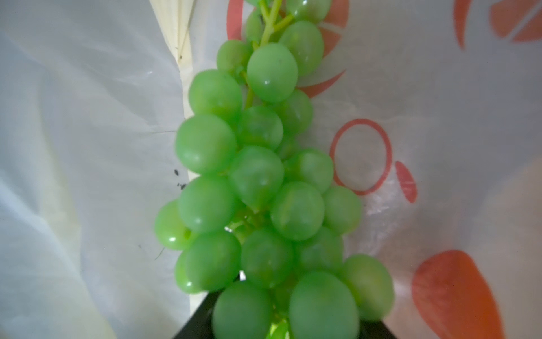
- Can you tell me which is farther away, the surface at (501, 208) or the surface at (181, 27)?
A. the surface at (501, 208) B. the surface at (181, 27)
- B
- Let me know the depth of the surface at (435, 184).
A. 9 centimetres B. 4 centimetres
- A
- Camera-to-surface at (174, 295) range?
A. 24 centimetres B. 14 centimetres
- B
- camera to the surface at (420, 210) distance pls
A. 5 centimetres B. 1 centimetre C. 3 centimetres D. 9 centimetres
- D
